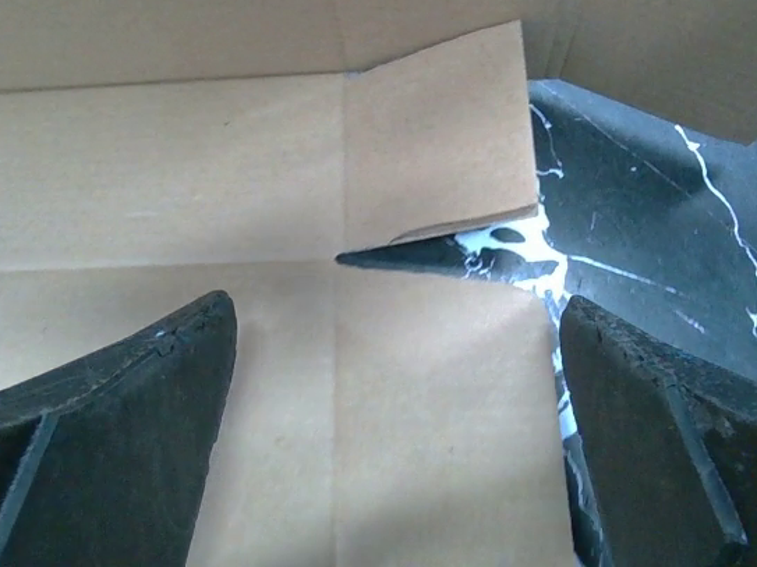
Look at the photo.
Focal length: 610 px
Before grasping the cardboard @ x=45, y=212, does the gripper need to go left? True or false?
true
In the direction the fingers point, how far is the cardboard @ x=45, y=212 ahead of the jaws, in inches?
1.5
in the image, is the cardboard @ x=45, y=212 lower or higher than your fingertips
higher
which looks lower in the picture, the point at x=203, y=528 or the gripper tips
the point at x=203, y=528
